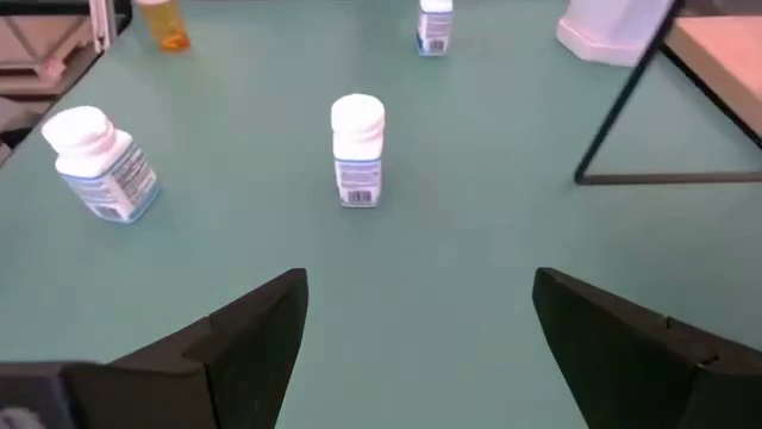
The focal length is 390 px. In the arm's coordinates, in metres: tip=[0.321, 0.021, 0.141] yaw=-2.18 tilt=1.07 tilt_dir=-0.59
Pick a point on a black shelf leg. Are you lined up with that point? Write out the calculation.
Black shelf leg: at (618, 109)
Going straight down, the gripper lands at: (405, 418)
Offset right in the image ≈ 0.163 m
Offset up in the image ≈ 0.192 m
Image right, in the arm's axes = (cos(yaw), sin(yaw)) = (cos(-2.18), sin(-2.18)) = (-0.572, -0.820)
Image up, in the arm's axes = (-sin(yaw), cos(yaw)) = (0.820, -0.572)
Move = offset right · image right + offset up · image up = 0.163 · (-0.572, -0.820) + 0.192 · (0.820, -0.572) = (0.064, -0.243) m
Goal = tip + move = (0.321, 0.021) + (0.064, -0.243) = (0.385, -0.222) m
Distance to move = √(0.064² + (-0.243)²) = 0.251 m
Lined up (within 0.02 m)? 0.251 ≥ 0.02, so no
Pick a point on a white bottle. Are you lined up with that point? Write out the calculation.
White bottle: at (357, 150)
Going straight down, the gripper lands at: (405, 418)
Offset right in the image ≈ -0.031 m
Offset up in the image ≈ 0.160 m
Image right, in the arm's axes = (cos(yaw), sin(yaw)) = (cos(-2.18), sin(-2.18)) = (-0.572, -0.820)
Image up, in the arm's axes = (-sin(yaw), cos(yaw)) = (0.820, -0.572)
Move = offset right · image right + offset up · image up = -0.031 · (-0.572, -0.820) + 0.160 · (0.820, -0.572) = (0.149, -0.066) m
Goal = tip + move = (0.321, 0.021) + (0.149, -0.066) = (0.470, -0.045) m
Distance to move = √(0.149² + (-0.066)²) = 0.163 m
Lined up (within 0.02 m)? 0.163 ≥ 0.02, so no
